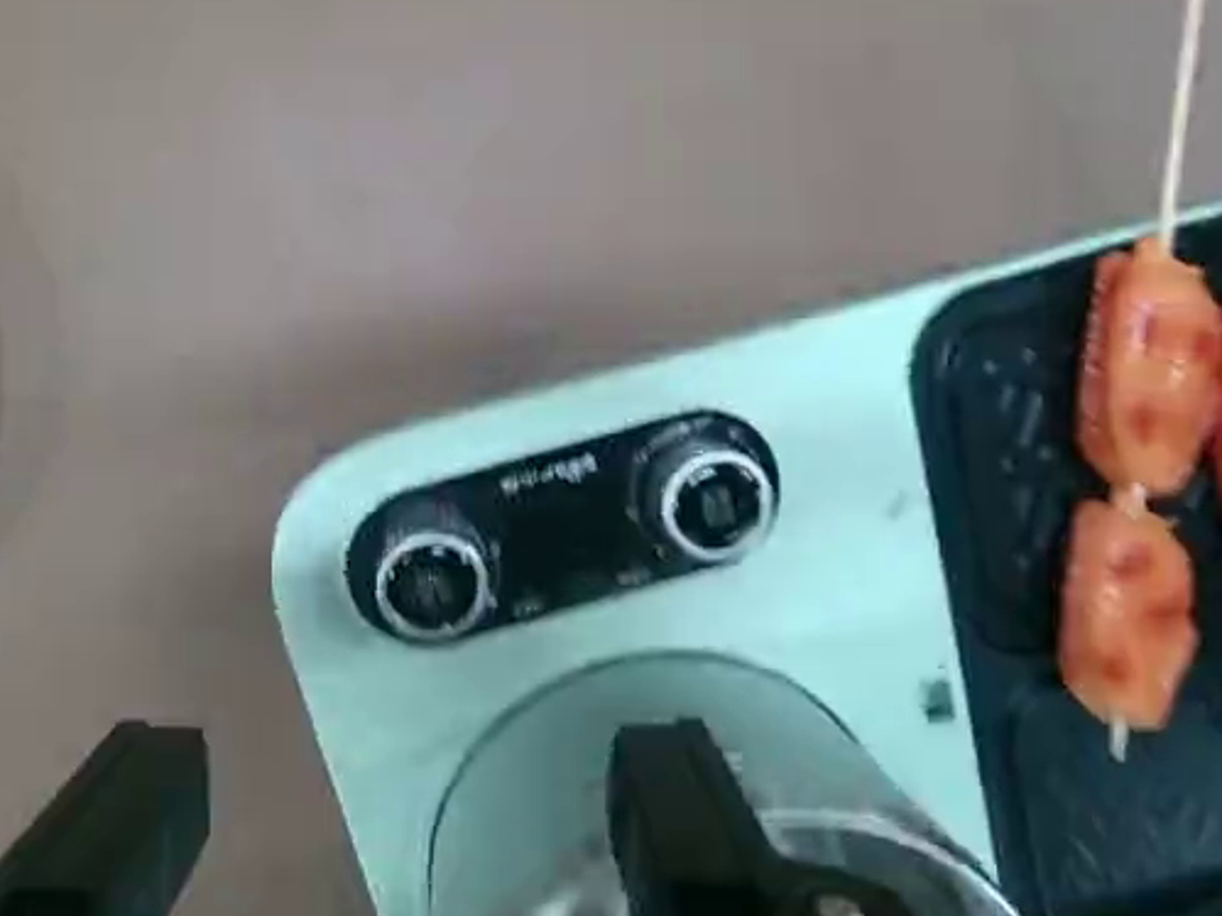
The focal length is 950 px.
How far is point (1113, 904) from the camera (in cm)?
33.0
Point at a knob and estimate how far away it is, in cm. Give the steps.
Pixel: (432, 566)
Edges: (433, 505), (433, 642)
Span in pixels = 642 - 505 = 137 px
Real span ~ 4.0 cm
Depth = focal length * real span / span in pixels = 950 * 4.0 / 137 = 27.7 cm
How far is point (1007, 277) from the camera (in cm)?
28.7
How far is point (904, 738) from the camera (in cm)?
31.2
